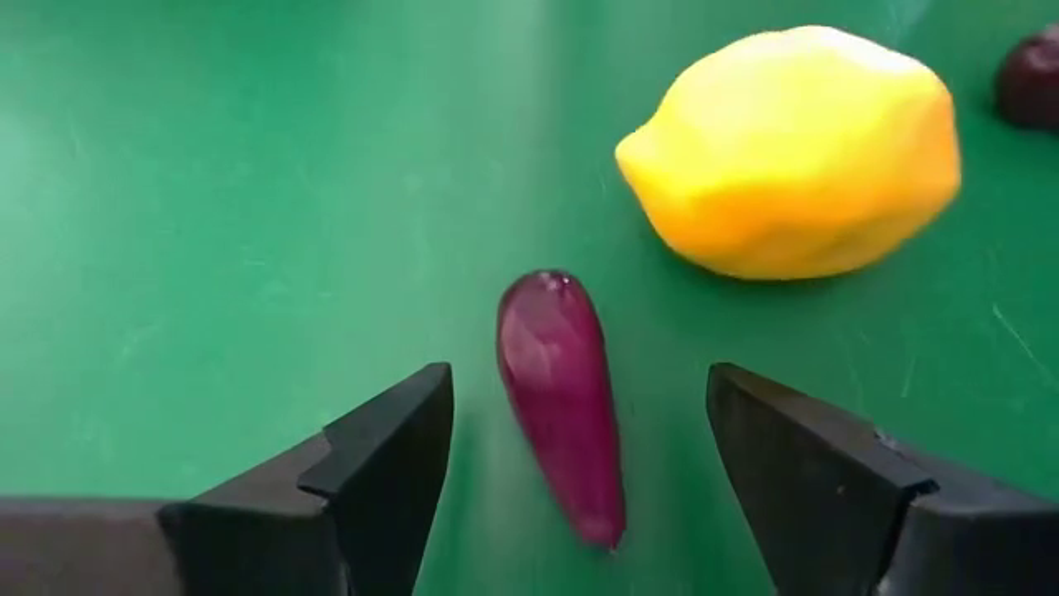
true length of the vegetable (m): 0.056
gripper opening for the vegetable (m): 0.020
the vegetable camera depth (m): 0.109
